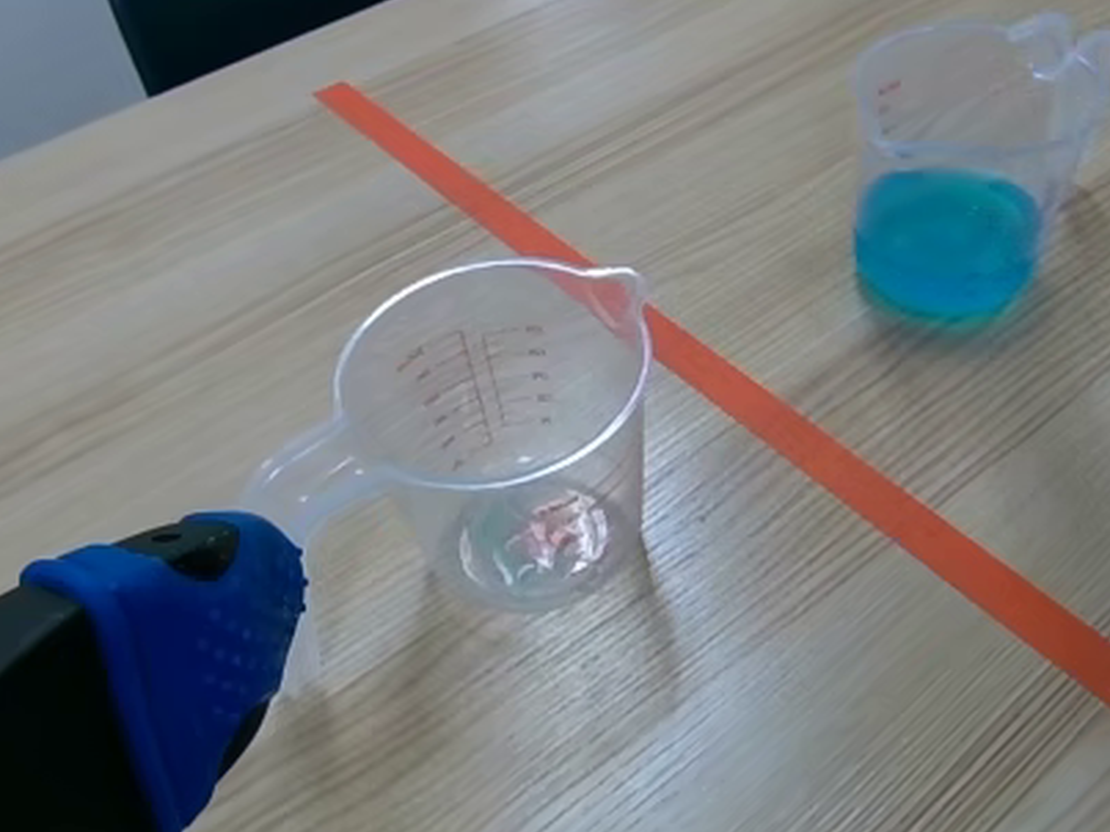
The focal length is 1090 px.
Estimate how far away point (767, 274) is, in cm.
47.0
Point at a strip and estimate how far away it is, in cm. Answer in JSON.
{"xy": [1031, 615], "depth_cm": 35.5}
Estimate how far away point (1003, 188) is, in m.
0.38
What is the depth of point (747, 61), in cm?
58.0
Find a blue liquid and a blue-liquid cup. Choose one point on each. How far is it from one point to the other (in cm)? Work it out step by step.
Blue liquid: at (946, 238), depth ≈ 40.5 cm
Blue-liquid cup: at (981, 114), depth ≈ 44.9 cm
Gap in the image plane ≈ 6.9 cm
Depth gap = 44.9 - 40.5 = 4.4 cm
Distance = √(gap in the image plane² + depth gap²) = √(6.9² + 4.4²) = 8.2 cm
